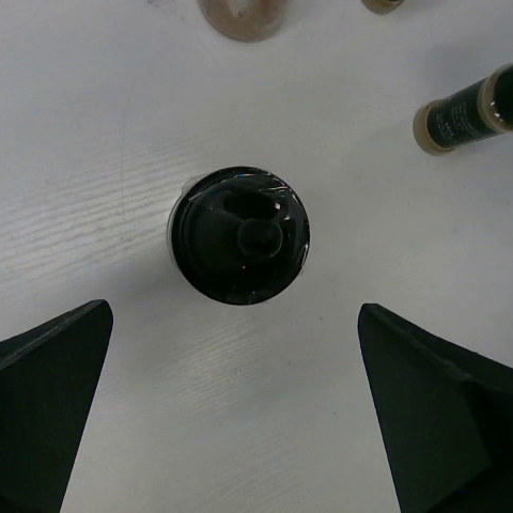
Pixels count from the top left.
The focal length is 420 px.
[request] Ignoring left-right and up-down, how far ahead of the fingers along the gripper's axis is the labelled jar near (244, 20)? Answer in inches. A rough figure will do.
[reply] 9
